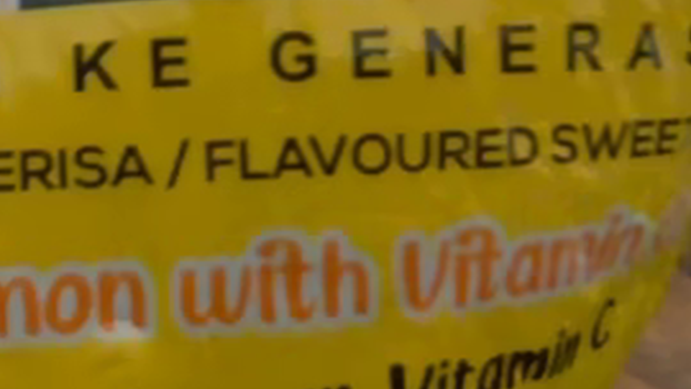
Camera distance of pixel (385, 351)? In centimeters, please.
About 6.1 centimeters.

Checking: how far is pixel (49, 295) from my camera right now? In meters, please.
About 0.055 meters.

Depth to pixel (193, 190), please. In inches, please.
Maybe 2.2 inches.

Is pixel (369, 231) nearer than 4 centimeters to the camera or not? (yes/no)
No.

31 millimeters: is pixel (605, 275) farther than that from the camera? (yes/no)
Yes.

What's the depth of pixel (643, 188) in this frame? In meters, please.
It's about 0.065 meters away.

